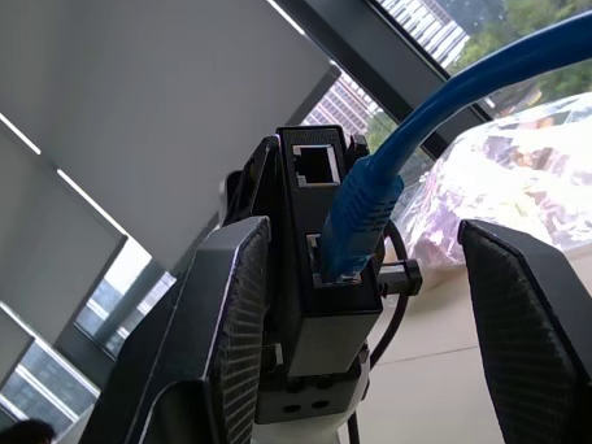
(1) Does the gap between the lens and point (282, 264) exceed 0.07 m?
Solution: Yep
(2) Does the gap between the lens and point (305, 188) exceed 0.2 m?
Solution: Nope
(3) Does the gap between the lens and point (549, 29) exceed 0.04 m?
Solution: Yep
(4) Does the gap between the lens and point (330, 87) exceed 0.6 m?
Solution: Yep
